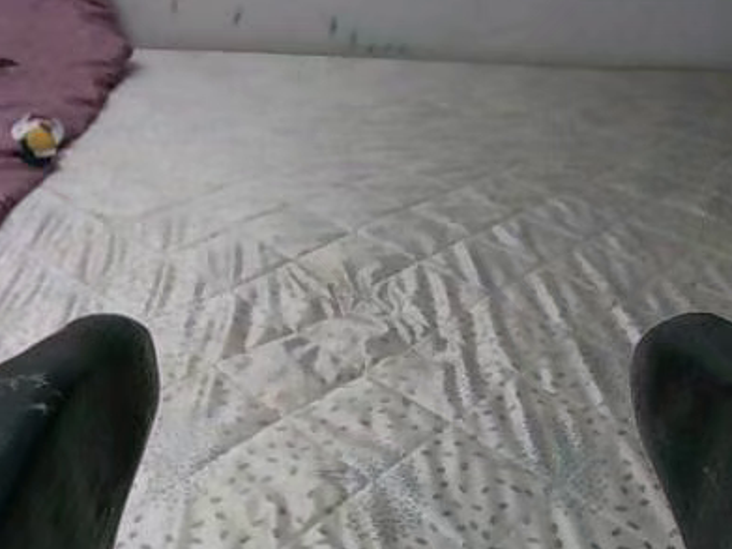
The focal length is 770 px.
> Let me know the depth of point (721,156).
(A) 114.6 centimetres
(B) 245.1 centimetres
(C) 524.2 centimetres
A
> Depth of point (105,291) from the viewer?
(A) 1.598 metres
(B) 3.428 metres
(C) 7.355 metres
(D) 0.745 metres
D
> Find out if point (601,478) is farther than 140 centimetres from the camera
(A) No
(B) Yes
A
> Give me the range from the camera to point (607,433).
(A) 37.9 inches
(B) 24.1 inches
B
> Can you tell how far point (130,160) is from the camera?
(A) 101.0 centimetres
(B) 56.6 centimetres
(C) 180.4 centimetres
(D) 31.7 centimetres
A
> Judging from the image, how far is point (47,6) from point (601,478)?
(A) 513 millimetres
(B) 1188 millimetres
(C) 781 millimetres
B
